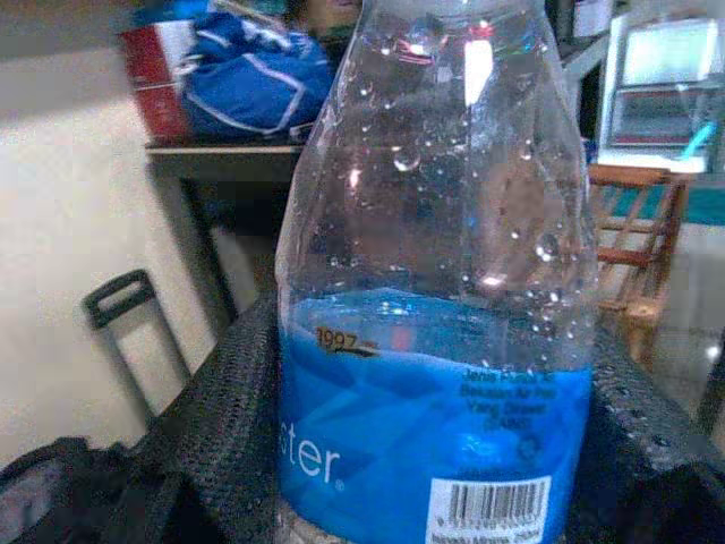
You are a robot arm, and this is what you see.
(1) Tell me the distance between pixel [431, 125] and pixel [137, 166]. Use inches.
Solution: approximately 41.9 in
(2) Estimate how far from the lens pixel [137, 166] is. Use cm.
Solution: approximately 98.5 cm
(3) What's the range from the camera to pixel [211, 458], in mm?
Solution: approximately 58 mm
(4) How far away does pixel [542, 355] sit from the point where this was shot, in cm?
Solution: approximately 6.2 cm
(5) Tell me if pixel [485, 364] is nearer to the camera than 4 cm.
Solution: no
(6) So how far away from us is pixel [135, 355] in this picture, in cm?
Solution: approximately 101.9 cm
